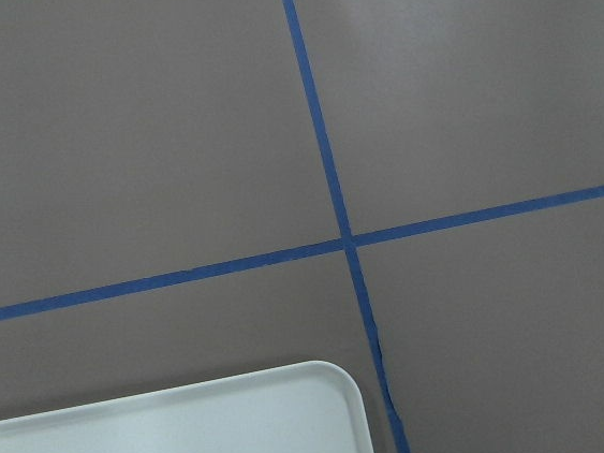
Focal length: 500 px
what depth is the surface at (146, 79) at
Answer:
about 0.440 meters
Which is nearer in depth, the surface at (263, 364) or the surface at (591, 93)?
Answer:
the surface at (263, 364)
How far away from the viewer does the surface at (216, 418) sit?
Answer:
about 0.373 meters
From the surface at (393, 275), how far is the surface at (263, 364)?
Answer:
about 0.128 meters
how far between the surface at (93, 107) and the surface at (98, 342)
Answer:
about 0.200 meters
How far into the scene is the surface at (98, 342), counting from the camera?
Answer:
about 0.382 meters
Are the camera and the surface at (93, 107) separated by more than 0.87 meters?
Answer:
nope
